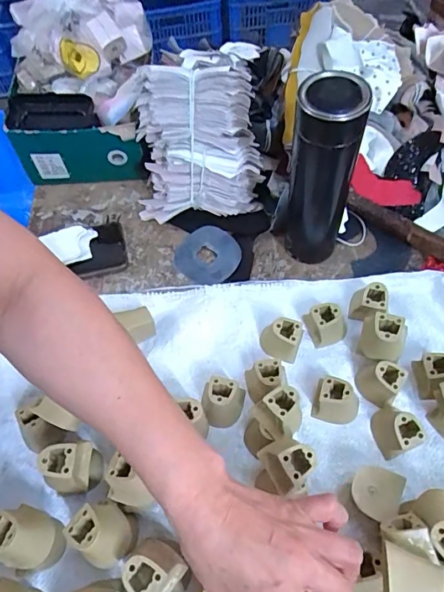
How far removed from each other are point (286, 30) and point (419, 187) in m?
1.46

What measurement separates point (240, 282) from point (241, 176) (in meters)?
0.13

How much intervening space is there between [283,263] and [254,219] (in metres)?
0.08

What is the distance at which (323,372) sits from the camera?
19.02 inches

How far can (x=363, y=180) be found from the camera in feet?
1.91

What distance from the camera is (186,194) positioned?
0.57m

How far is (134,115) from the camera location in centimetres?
57.4

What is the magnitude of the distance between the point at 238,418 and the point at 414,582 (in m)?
0.20

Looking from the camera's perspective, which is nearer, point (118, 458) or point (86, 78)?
point (118, 458)

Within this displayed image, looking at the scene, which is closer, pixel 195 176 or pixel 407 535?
pixel 407 535

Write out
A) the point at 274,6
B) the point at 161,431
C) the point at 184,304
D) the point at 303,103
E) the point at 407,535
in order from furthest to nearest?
the point at 274,6 > the point at 184,304 > the point at 303,103 > the point at 407,535 > the point at 161,431

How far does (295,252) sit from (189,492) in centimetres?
35.5

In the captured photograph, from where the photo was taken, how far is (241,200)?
1.934 ft

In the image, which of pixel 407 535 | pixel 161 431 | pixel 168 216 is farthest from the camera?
pixel 168 216

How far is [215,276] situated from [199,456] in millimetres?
285

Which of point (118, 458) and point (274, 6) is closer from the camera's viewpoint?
point (118, 458)

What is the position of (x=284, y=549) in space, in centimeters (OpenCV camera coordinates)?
(3.9, 15.6, 27.1)

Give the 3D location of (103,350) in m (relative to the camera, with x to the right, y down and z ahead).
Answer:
(-0.076, 0.035, 0.284)

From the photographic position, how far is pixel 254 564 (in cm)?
26.4

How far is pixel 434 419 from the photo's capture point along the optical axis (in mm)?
447

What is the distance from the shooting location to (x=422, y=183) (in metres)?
0.57

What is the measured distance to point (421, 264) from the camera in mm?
554

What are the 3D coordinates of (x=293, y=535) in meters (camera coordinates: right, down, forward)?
(0.045, 0.152, 0.280)
